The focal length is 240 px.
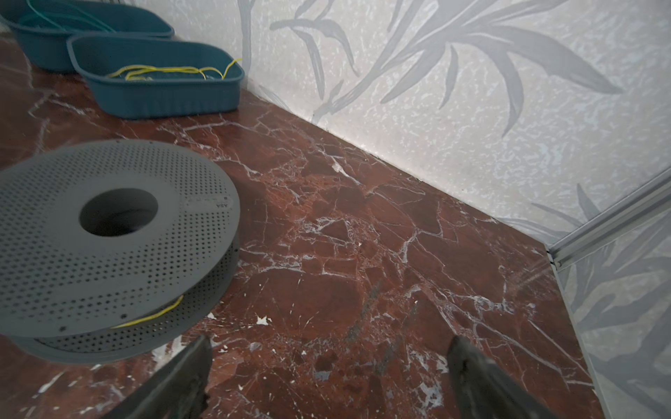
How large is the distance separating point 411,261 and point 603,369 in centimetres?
34.4

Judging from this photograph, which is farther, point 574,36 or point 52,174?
point 574,36

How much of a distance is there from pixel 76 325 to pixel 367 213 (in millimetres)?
341

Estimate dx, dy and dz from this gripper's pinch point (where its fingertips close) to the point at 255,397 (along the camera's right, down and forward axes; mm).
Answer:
(-61, 101, 111)

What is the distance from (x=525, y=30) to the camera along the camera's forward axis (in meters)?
0.363

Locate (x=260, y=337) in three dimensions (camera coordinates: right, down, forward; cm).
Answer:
(-6.6, 11.8, 23.6)

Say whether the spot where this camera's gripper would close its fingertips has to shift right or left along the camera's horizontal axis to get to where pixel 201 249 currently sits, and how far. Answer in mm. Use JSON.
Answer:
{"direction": "left", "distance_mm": 110}

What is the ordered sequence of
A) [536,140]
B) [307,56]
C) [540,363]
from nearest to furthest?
[540,363] < [536,140] < [307,56]

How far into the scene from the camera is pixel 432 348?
27.7 cm

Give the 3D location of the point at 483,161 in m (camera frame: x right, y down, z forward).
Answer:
(0.321, -0.095, 0.485)

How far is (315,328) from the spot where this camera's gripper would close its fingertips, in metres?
0.176

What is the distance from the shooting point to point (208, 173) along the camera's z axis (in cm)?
26.8

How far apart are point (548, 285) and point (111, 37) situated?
85.6cm

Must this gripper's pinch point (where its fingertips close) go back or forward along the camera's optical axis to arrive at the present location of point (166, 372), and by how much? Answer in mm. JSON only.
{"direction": "back", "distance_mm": 21}

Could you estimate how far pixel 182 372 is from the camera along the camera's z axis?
0.075m

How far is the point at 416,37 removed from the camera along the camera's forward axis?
41.9 centimetres

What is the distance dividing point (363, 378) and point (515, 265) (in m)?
0.352

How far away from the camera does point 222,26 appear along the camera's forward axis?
54.2 centimetres

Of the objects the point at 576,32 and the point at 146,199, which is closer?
the point at 146,199

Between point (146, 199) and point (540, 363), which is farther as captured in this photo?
point (540, 363)

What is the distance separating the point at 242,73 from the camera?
45.6cm

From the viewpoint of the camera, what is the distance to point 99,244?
0.187 metres

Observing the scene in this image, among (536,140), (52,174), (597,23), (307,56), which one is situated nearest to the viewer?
(52,174)

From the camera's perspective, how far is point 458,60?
41.4 cm

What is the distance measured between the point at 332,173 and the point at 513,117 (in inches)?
13.37

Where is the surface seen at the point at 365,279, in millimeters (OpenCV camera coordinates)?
(51, 85, 313)

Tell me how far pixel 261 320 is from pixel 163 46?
52.2 centimetres
